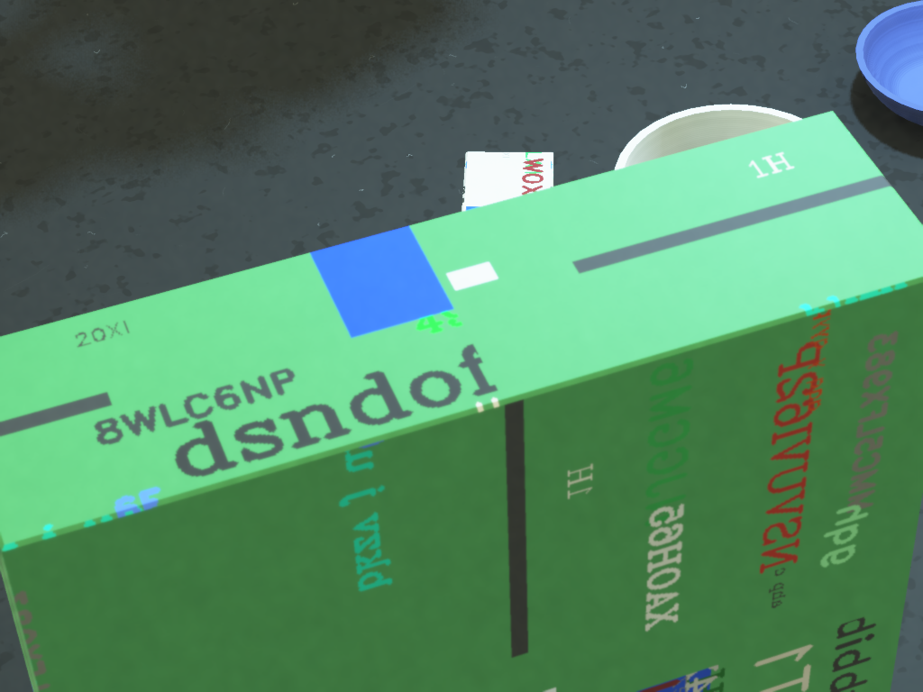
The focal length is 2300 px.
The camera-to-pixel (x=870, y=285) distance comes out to 46 centimetres.
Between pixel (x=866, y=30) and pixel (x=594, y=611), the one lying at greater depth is pixel (x=866, y=30).
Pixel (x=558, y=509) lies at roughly 47 centimetres from the camera.
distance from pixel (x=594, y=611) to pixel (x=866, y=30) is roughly 52 centimetres
